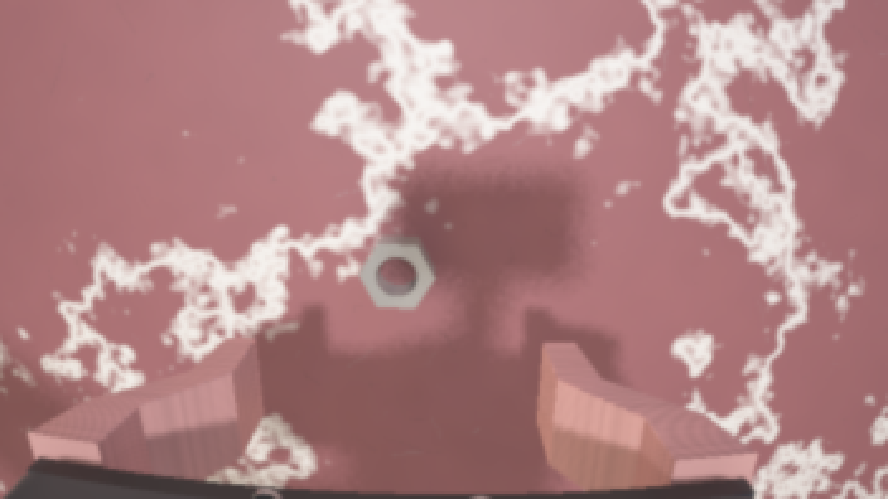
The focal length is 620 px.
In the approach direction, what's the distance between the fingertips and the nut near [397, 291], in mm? 91 mm
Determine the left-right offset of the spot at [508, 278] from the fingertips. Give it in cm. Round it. right by 4 cm
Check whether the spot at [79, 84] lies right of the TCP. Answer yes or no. no
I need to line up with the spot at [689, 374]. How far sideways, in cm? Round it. right by 13 cm
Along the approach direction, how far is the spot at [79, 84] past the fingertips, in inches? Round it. 4 in
